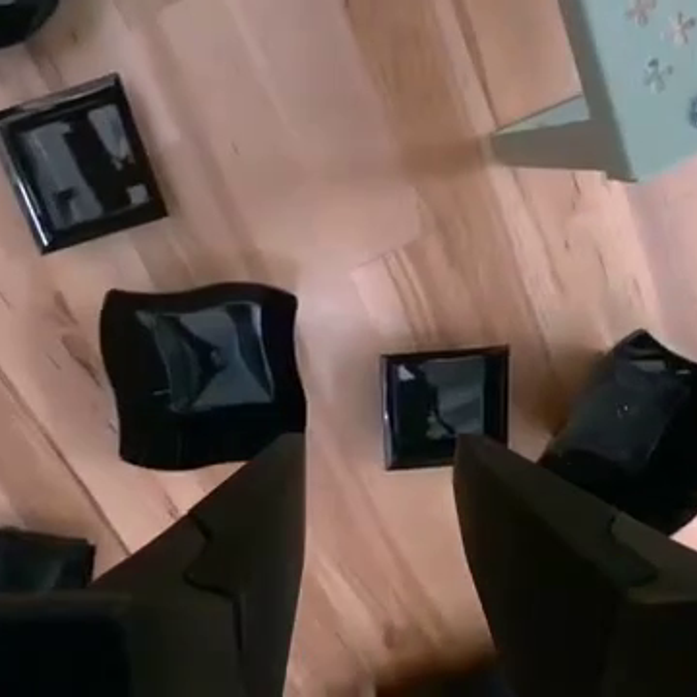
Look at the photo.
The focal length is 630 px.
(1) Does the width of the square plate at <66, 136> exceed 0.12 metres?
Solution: no
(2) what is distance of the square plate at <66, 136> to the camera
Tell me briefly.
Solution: Around 0.272 metres.
